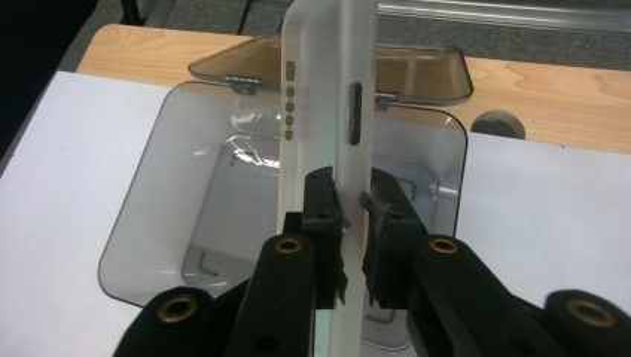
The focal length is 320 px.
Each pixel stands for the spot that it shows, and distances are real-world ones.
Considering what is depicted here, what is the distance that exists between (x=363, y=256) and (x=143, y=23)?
1.566m

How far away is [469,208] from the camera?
11.23 inches

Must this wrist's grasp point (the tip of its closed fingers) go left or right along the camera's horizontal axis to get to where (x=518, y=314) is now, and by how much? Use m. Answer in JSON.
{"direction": "right", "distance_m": 0.024}

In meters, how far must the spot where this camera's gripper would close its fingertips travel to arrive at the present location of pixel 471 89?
0.169

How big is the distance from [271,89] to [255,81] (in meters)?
0.014

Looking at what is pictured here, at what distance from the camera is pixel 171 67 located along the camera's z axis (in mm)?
417

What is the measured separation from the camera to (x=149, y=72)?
42.5 cm

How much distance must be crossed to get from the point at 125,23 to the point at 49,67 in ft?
1.051

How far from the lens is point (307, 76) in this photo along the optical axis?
17.9 cm

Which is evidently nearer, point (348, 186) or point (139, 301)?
point (348, 186)

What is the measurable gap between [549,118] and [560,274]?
15.1 cm

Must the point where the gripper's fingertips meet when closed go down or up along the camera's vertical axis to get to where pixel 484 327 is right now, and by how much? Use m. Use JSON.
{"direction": "down", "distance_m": 0.017}

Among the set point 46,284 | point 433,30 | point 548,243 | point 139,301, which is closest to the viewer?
point 139,301

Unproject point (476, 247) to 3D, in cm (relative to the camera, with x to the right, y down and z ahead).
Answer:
(13.8, 6.0, 27.5)

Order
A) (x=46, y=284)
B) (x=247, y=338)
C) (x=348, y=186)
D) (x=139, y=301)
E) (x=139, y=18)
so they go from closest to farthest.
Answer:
1. (x=247, y=338)
2. (x=348, y=186)
3. (x=139, y=301)
4. (x=46, y=284)
5. (x=139, y=18)

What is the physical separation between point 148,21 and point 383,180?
1558 millimetres

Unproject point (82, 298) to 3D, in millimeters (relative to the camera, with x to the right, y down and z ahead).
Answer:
(-239, 124, 330)

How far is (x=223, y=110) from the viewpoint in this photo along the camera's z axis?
1.196 ft

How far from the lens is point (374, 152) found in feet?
1.037

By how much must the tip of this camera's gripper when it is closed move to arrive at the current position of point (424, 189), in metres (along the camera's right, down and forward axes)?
(0.092, 0.004, 0.184)

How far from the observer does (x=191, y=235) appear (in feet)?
1.066

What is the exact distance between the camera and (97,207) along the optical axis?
1.179ft

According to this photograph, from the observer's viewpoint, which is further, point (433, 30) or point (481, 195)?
point (433, 30)

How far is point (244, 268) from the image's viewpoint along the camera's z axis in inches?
12.08

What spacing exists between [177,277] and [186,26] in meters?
1.256

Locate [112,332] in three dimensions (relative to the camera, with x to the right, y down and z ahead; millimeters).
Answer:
(-198, 151, 314)

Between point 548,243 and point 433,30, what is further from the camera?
point 433,30
